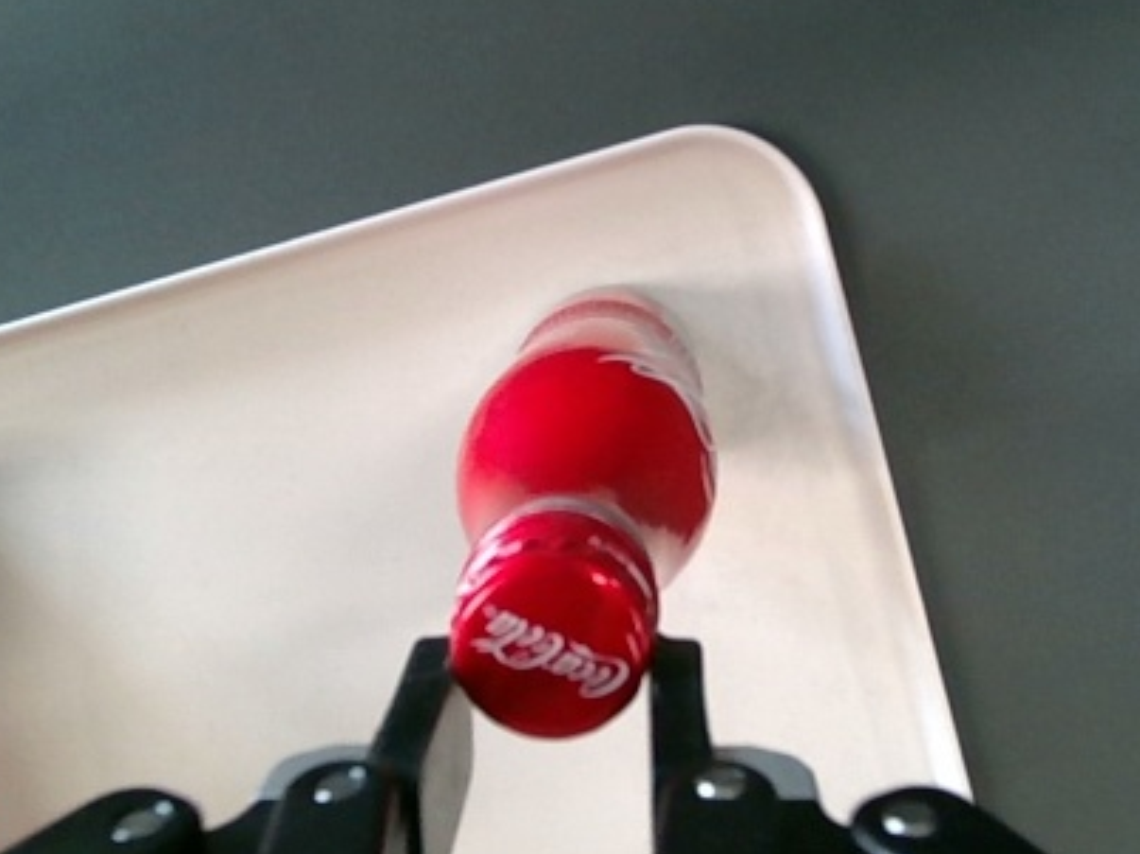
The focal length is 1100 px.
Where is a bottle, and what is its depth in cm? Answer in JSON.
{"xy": [588, 466], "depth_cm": 16.8}
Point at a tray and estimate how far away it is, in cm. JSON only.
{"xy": [180, 480], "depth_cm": 33.3}
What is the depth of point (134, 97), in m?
0.324
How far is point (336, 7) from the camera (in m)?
0.316
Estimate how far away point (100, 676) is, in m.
0.341
